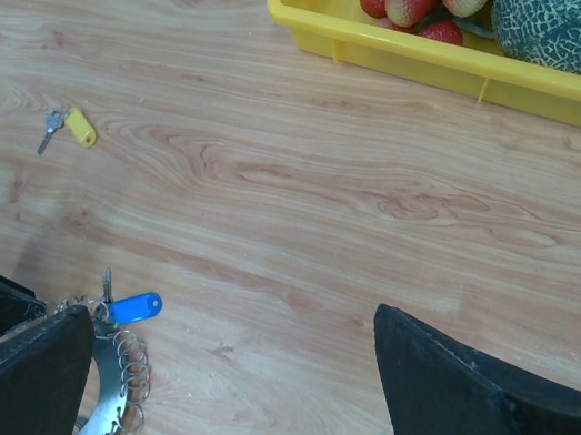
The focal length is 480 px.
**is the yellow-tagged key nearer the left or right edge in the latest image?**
Left

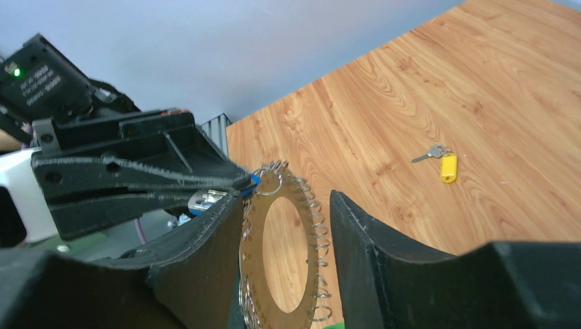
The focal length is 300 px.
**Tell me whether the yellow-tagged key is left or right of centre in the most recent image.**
Right

